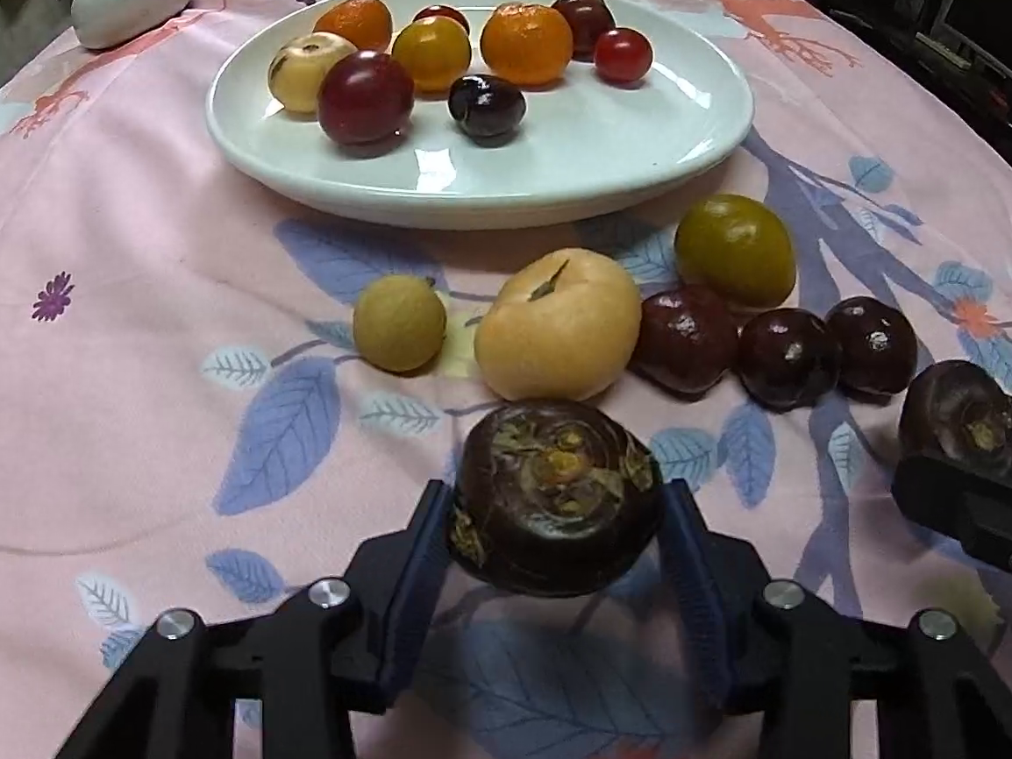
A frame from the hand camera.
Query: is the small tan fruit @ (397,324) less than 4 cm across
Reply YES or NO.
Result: YES
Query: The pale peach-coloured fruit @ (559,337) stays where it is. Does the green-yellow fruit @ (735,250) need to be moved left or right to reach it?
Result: left
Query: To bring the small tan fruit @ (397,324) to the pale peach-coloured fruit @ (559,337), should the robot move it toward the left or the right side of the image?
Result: right
